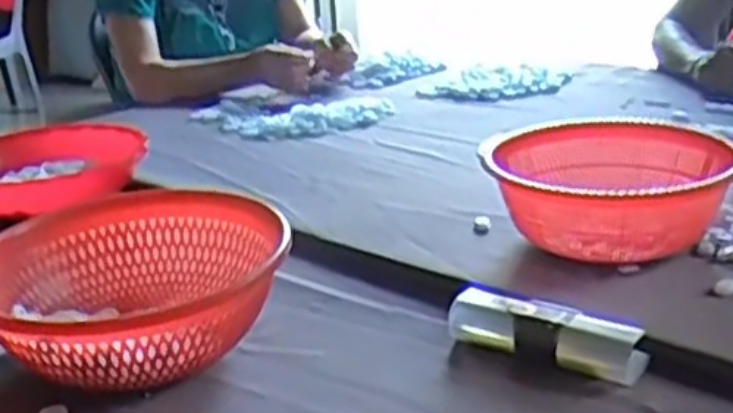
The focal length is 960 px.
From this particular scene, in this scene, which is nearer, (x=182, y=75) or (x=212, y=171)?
(x=212, y=171)

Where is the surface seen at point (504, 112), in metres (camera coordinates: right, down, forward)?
(0.231, -0.158, 1.617)

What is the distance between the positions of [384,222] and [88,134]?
481mm

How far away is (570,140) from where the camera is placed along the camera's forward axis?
1.021 meters

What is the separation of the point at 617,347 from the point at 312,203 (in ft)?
1.716

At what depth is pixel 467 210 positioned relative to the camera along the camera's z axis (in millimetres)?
1071

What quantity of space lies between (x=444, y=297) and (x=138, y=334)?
30.0cm

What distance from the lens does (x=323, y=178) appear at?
4.141 feet

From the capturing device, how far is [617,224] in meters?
0.886

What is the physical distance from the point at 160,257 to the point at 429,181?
0.405 metres

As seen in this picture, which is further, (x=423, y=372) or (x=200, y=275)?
(x=200, y=275)

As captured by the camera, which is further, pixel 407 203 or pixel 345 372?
pixel 407 203

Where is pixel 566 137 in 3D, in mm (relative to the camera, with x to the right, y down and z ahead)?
(212, -73, 1025)

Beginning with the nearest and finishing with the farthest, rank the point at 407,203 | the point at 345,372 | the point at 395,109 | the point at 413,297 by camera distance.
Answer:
1. the point at 345,372
2. the point at 413,297
3. the point at 407,203
4. the point at 395,109

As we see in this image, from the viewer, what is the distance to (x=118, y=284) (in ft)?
3.019

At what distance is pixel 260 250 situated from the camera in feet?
2.817

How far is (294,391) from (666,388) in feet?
0.927

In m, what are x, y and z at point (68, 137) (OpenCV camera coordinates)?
(-0.412, -0.095, 1.328)

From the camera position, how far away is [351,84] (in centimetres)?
183.8

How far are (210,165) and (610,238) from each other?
0.621 m

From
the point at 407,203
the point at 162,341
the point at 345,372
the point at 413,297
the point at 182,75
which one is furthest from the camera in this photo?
the point at 182,75

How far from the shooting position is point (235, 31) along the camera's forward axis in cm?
207.6

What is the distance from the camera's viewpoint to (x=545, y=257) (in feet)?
3.004
